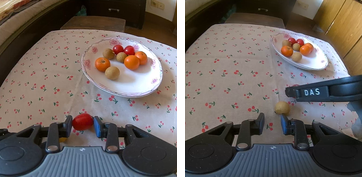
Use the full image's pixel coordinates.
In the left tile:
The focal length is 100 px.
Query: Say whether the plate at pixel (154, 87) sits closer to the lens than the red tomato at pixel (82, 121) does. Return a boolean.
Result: False
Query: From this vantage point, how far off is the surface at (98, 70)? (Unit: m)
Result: 0.225 m
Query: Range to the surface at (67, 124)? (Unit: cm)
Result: 10.3 cm
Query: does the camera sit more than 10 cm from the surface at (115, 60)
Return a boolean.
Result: True
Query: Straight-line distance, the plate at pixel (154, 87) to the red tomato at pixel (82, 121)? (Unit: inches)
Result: 5.7 in
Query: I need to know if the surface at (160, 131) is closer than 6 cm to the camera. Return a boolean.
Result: False
